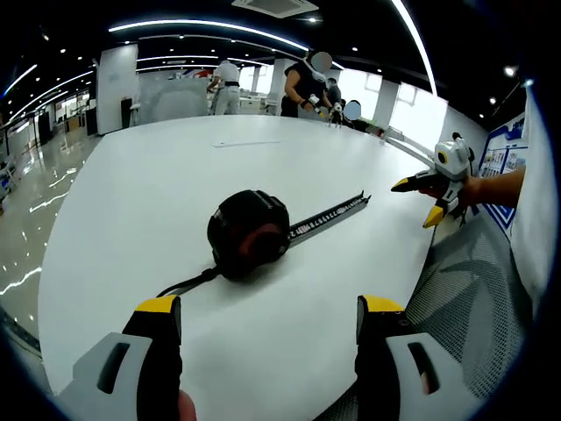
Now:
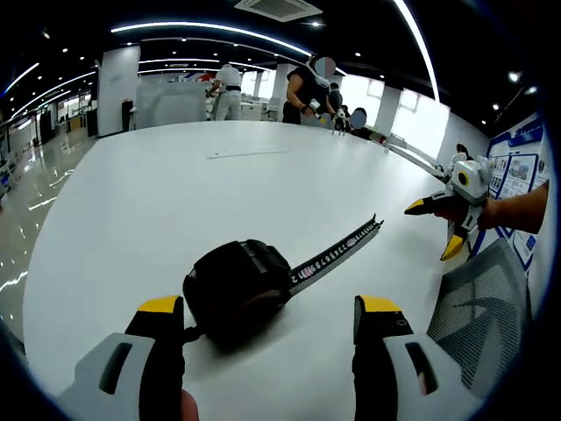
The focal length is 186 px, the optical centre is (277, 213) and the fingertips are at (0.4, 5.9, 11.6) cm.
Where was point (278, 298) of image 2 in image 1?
[280, 237]
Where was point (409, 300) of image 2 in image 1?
[396, 264]
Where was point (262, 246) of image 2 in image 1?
[267, 195]
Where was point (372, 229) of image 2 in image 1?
[360, 202]
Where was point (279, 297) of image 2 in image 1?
[281, 236]
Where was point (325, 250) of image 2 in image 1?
[318, 214]
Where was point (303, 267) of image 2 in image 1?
[300, 225]
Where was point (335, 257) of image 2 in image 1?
[326, 220]
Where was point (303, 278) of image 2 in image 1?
[300, 233]
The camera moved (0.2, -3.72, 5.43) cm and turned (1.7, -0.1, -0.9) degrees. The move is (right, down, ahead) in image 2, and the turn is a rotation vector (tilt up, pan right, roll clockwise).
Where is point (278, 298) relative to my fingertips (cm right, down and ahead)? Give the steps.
In image 1: (280, 237)
Lens distortion: too large to triangulate
Depth by eye ≈ 13.8 cm
Right of the camera ≈ 0.1 cm
Down from the camera ≈ 6.9 cm
From the fingertips = (right, down, depth) − fingertips = (0.1, 6.9, 13.8) − (0.4, 5.9, 11.6) = (-0.3, 1.0, 2.2) cm
Between the fingers? no
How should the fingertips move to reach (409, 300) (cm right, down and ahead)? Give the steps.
In image 1: (396, 264)
Lens distortion: too large to triangulate
Depth by eye ≈ 19.6 cm
Right of the camera ≈ 19.2 cm
Down from the camera ≈ 12.7 cm
From the fingertips = (right, down, depth) − fingertips = (19.2, 12.7, 19.6) − (0.4, 5.9, 11.6) = (18.8, 6.8, 8.0) cm
Between the fingers? no
